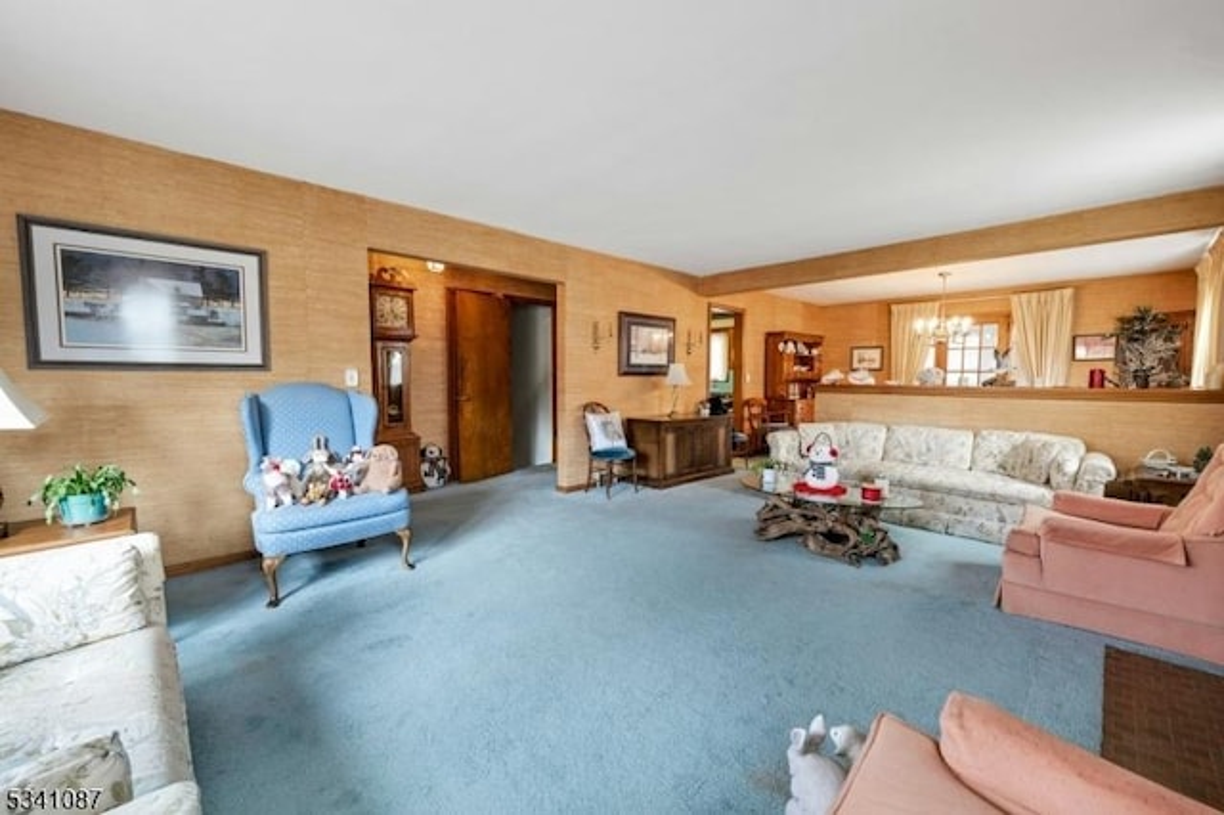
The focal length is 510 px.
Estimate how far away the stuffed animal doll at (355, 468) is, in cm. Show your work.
Edge pixels: (358, 446), (351, 491)
Actual size ≈ 29.6 cm
Size in the image = sqrt((358 - 351)^2 + (491 - 446)^2) = 46 px
Distance = focal length * actual size / size in the image = 510 * 29.6 / 46 = 328.2 cm
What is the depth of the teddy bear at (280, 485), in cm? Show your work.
Edge pixels: (274, 456), (274, 508)
Actual size ≈ 29.5 cm
Size in the image = 508 - 456 = 52 px
Distance = focal length * actual size / size in the image = 510 * 29.5 / 52 = 289.3 cm
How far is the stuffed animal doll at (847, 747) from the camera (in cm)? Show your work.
Edge pixels: (848, 723), (848, 766)
Actual size ≈ 10.7 cm
Size in the image = 766 - 723 = 43 px
Distance = focal length * actual size / size in the image = 510 * 10.7 / 43 = 126.9 cm
